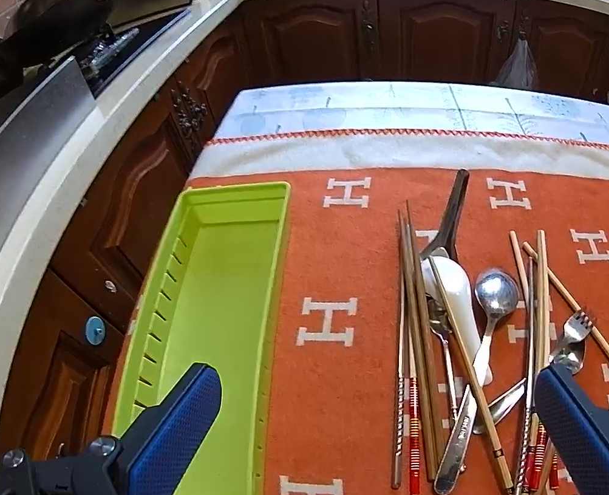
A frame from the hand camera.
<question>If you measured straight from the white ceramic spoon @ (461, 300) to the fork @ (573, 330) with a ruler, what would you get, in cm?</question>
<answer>10</answer>
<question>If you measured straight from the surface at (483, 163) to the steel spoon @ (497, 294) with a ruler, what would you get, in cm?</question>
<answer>18</answer>
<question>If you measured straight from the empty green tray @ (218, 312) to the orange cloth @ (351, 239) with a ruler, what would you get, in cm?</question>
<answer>14</answer>
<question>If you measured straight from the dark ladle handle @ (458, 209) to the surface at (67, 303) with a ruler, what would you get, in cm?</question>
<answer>45</answer>
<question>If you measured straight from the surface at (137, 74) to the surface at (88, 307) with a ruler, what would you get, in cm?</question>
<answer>35</answer>
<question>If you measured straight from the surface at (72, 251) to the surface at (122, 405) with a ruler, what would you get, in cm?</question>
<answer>24</answer>
